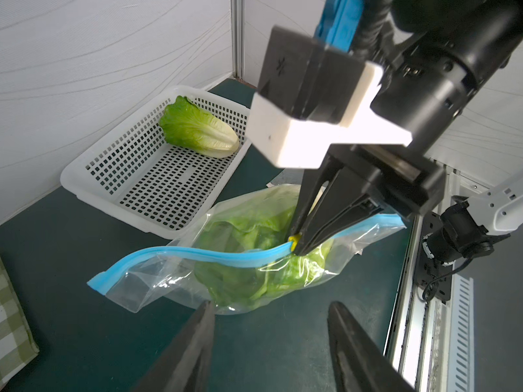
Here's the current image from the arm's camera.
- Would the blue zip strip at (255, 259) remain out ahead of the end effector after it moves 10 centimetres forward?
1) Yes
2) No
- 2
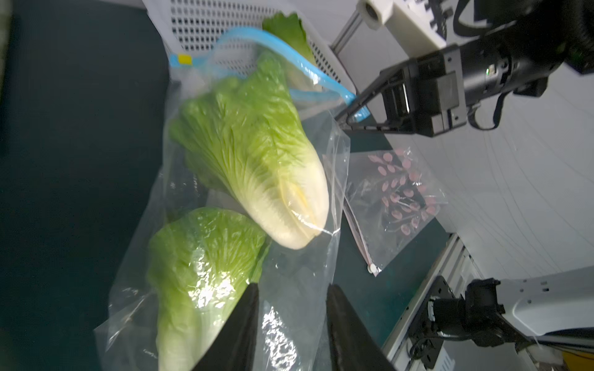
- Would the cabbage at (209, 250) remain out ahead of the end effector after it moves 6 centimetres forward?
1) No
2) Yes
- 1
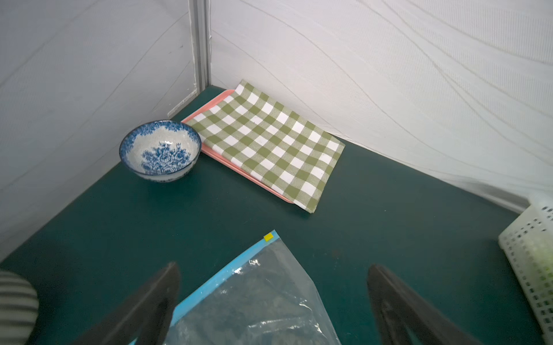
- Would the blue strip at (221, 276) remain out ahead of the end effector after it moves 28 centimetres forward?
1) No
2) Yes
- 1
